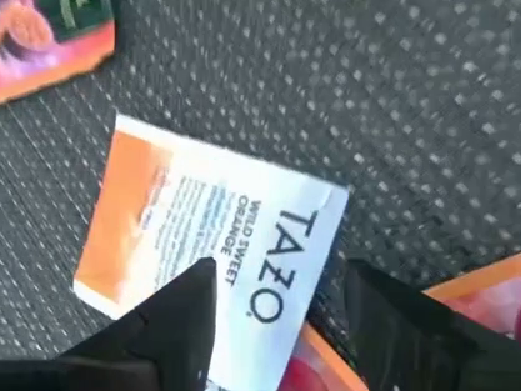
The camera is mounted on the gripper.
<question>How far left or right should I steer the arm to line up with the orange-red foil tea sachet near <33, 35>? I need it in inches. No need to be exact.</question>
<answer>4 inches to the left.</answer>
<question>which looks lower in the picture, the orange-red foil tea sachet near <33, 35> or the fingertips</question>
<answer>The fingertips.</answer>
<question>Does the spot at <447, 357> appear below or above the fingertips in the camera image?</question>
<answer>Below.</answer>
